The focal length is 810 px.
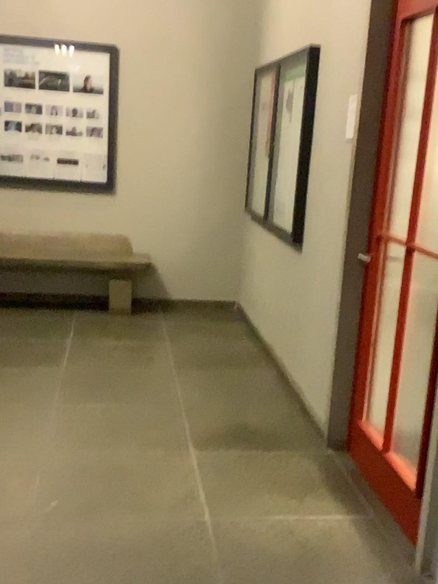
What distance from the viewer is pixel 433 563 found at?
2.72 metres

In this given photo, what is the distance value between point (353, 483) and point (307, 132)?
217cm

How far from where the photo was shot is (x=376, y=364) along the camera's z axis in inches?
143

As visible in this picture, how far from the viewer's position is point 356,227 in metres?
3.80

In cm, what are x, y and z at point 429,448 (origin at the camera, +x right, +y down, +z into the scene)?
(72, 54, 272)

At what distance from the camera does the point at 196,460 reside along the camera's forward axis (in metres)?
3.78

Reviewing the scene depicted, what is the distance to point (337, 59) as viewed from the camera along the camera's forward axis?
4.28m

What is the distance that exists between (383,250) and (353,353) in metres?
0.58

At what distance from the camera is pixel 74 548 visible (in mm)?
2885

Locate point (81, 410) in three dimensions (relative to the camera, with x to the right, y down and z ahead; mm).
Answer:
(-725, 629, 4297)

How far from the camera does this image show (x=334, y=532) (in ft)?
10.2

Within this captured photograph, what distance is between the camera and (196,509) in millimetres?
3266

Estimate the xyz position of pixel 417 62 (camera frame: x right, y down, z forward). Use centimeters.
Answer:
(80, -92, 329)

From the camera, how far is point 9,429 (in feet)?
13.1
